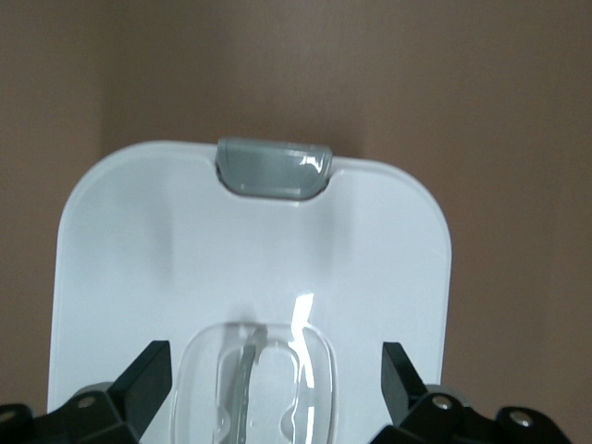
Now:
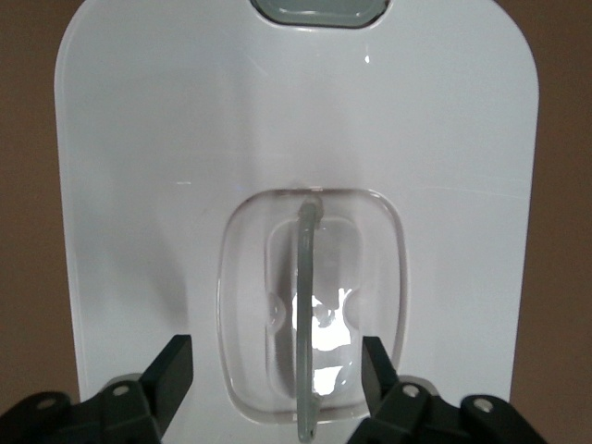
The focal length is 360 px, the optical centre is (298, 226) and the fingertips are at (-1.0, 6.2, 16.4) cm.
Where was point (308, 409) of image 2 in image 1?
out of view
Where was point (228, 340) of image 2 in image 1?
[179, 442]
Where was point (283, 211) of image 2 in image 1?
[235, 339]
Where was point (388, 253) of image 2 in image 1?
[322, 378]
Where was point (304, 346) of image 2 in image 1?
out of view
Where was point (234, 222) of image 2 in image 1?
[193, 345]
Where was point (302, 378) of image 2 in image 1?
out of view
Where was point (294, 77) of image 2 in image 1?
[250, 235]
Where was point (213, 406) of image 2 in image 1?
out of view
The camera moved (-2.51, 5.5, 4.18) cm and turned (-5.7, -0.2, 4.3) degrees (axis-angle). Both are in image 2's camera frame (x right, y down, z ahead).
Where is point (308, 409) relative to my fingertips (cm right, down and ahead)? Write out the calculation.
In image 1: out of view, so can't triangulate
Depth ≈ 18.3 cm
Right of the camera = (x - centre x) * depth / focal length = (308 - 298) * 18.3 / 360 = 0.5 cm
Down from the camera = (y - centre y) * depth / focal length = (409 - 226) * 18.3 / 360 = 9.3 cm
Offset = (right, down, depth) - fingertips = (0.5, 9.3, 18.3) - (-1.0, 6.2, 16.4) = (1.5, 3.1, 1.9) cm
Between the fingers? no
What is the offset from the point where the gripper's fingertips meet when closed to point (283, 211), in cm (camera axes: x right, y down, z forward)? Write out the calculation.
In image 1: (235, 339)
Lens distortion: small
With the camera's turn undone = (235, 339) rotated by (5.7, 0.2, -4.3) degrees = (245, 305)
Shift in y = 305 - 211 = 94 px
Pixels from centre = 305 - 226 = 79 px
Depth = (focal length * move down - pixels from centre * move ahead) / shift = (360 * 5.5 - 79 * 4.18) / 94 = (1980 - 330.22) / 94 = 1649.78 / 94 = 17.6 cm
Right of the camera = (x - centre x) * depth / focal length = (283 - 298) * 17.6 / 360 = -0.7 cm
Down from the camera = (y - centre y) * depth / focal length = (211 - 226) * 17.6 / 360 = -0.7 cm
Offset = (right, down, depth) - fingertips = (-0.7, -0.7, 17.6) - (-1.0, 6.2, 16.4) = (0.3, -6.9, 1.2) cm
Between the fingers? no
